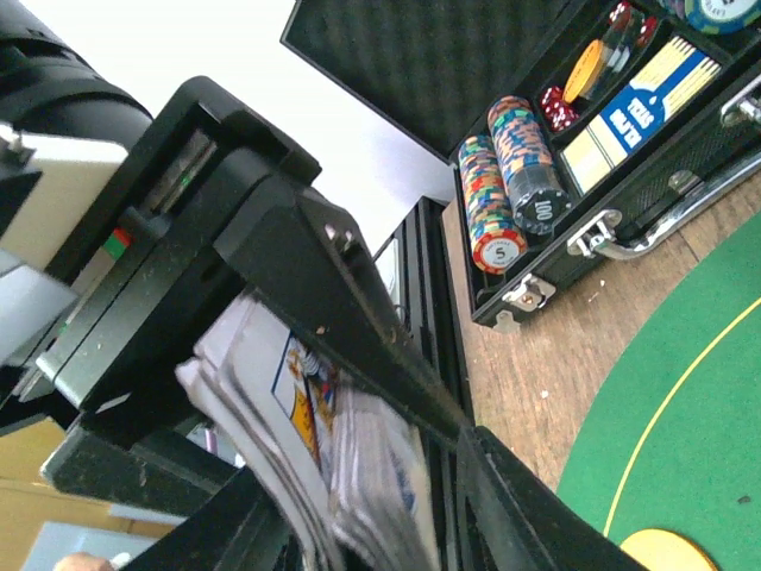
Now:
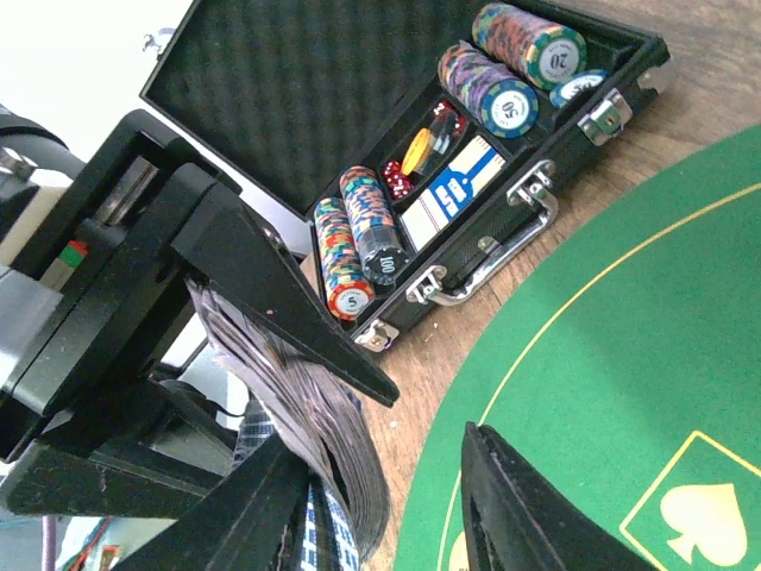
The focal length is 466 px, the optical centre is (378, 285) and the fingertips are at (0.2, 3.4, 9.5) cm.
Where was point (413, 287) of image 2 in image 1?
[576, 237]
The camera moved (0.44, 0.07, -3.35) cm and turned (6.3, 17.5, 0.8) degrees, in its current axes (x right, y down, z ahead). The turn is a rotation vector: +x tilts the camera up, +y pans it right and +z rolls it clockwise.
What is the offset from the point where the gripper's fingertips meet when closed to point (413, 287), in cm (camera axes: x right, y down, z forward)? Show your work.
Same point in image 1: (576, 237)
Lens distortion: small
Without the rotation = (576, 237) rotated by (-6.3, -17.5, -0.8) degrees = (422, 289)
Disparity in x = 422 − 413 = 9 px, too small to triangulate
Depth by eye ≈ 32.3 cm
Right of the camera = (x − centre x) × depth ÷ focal length = (413 − 378) × 32.3 ÷ 466 = 2.4 cm
Down from the camera = (y − centre y) × depth ÷ focal length = (287 − 285) × 32.3 ÷ 466 = 0.1 cm
From the fingertips = (right, down, depth) − fingertips = (2.4, 0.1, 32.3) − (0.2, 3.4, 9.5) = (2.2, -3.3, 22.8) cm
Is that point where the fingertips would close? no
